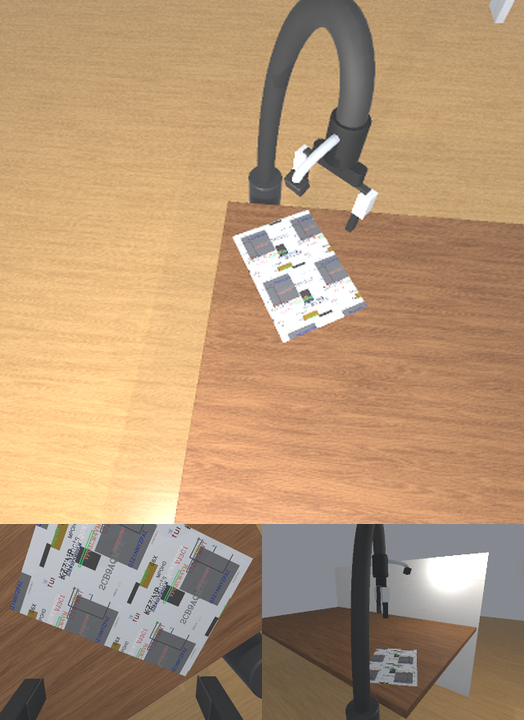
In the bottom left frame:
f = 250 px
Which way is the sheet of paper from the hand, and how far along each of the hand's axes (mm)? 10 mm right, 34 mm up and 212 mm forward from the fingertips.
